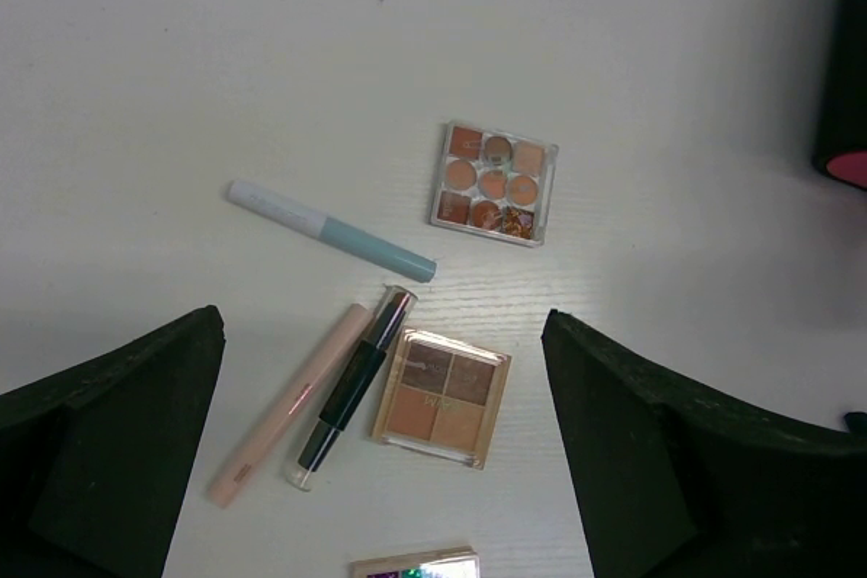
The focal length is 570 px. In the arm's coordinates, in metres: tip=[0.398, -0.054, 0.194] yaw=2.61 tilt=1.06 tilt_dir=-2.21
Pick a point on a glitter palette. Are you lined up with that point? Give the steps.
Glitter palette: pixel (416, 577)
Going straight down, the gripper lands at: (335, 338)
Gap right in the picture ≈ 0.047 m
Gap up in the picture ≈ -0.133 m
Picture right, in the arm's axes = (cos(yaw), sin(yaw)) = (cos(2.61), sin(2.61)) = (-0.862, 0.507)
Picture up, in the arm's axes = (-sin(yaw), cos(yaw)) = (-0.507, -0.862)
Move = gap right × picture right + gap up × picture up = 0.047 × (-0.862, 0.507) + (-0.133) × (-0.507, -0.862) = (0.027, 0.138) m
Goal = tip + move = (0.398, -0.054) + (0.027, 0.138) = (0.425, 0.084) m
Distance to move = √(0.027² + 0.138²) = 0.141 m
Lined up (within 0.02 m)? 0.141 ≥ 0.02, so no
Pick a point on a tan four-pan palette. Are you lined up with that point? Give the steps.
Tan four-pan palette: pixel (442, 397)
Going straight down, the gripper lands at: (335, 338)
Gap right in the picture ≈ 0.061 m
Gap up in the picture ≈ -0.033 m
Picture right, in the arm's axes = (cos(yaw), sin(yaw)) = (cos(2.61), sin(2.61)) = (-0.862, 0.507)
Picture up, in the arm's axes = (-sin(yaw), cos(yaw)) = (-0.507, -0.862)
Move = gap right × picture right + gap up × picture up = 0.061 × (-0.862, 0.507) + (-0.033) × (-0.507, -0.862) = (-0.036, 0.059) m
Goal = tip + move = (0.398, -0.054) + (-0.036, 0.059) = (0.362, 0.005) m
Distance to move = √((-0.036)² + 0.059²) = 0.069 m
Lined up (within 0.02 m)? 0.069 ≥ 0.02, so no
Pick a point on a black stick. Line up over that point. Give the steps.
Black stick: pixel (355, 387)
Going straight down, the gripper lands at: (335, 338)
Gap right in the picture ≈ 0.011 m
Gap up in the picture ≈ -0.026 m
Picture right, in the arm's axes = (cos(yaw), sin(yaw)) = (cos(2.61), sin(2.61)) = (-0.862, 0.507)
Picture up, in the arm's axes = (-sin(yaw), cos(yaw)) = (-0.507, -0.862)
Move = gap right × picture right + gap up × picture up = 0.011 × (-0.862, 0.507) + (-0.026) × (-0.507, -0.862) = (0.004, 0.028) m
Goal = tip + move = (0.398, -0.054) + (0.004, 0.028) = (0.402, -0.026) m
Distance to move = √(0.004² + 0.028²) = 0.028 m
Lined up already (within 0.02 m)? 0.028 ≥ 0.02, so no
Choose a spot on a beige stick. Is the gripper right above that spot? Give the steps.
Beige stick: pixel (294, 405)
Going straight down, the gripper lands at: (335, 338)
Gap right in the picture ≈ -0.023 m
Gap up in the picture ≈ -0.037 m
Picture right, in the arm's axes = (cos(yaw), sin(yaw)) = (cos(2.61), sin(2.61)) = (-0.862, 0.507)
Picture up, in the arm's axes = (-sin(yaw), cos(yaw)) = (-0.507, -0.862)
Move = gap right × picture right + gap up × picture up = -0.023 × (-0.862, 0.507) + (-0.037) × (-0.507, -0.862) = (0.039, 0.020) m
Goal = tip + move = (0.398, -0.054) + (0.039, 0.020) = (0.437, -0.034) m
Distance to move = √(0.039² + 0.020²) = 0.044 m
Lined up (within 0.02 m)? 0.044 ≥ 0.02, so no
